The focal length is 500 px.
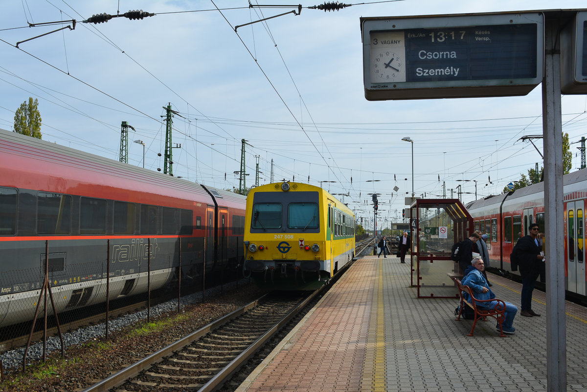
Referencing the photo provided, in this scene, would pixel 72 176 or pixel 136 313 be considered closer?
pixel 72 176

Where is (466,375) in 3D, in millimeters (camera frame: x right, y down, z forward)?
(2105, 2176, 6035)

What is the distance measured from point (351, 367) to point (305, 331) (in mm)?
2658

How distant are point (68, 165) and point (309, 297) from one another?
24.8 ft

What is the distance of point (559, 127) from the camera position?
4.20 meters

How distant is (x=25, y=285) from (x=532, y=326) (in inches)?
350

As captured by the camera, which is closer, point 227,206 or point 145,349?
point 145,349

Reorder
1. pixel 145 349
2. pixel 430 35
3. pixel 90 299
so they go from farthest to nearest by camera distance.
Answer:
1. pixel 90 299
2. pixel 145 349
3. pixel 430 35

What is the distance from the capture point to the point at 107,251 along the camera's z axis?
9.66 metres

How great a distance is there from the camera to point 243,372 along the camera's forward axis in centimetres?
718

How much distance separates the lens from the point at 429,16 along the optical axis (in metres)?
4.58

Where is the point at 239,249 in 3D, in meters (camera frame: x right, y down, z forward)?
(-2.27, 2.25, 21.02)

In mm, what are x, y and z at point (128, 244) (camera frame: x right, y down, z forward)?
(-3820, 1130, 11508)

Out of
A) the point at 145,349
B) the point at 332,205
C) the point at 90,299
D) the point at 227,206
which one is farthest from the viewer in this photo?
the point at 227,206

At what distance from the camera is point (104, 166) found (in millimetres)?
11117

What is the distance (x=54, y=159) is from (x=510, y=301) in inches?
424

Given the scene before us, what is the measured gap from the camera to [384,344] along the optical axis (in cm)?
777

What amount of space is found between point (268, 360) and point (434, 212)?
25.0 feet

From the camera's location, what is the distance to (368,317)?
10352mm

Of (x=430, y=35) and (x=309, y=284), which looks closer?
(x=430, y=35)

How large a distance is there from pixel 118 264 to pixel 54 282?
7.43 feet

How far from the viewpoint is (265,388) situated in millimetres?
5730

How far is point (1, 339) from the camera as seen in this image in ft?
28.1
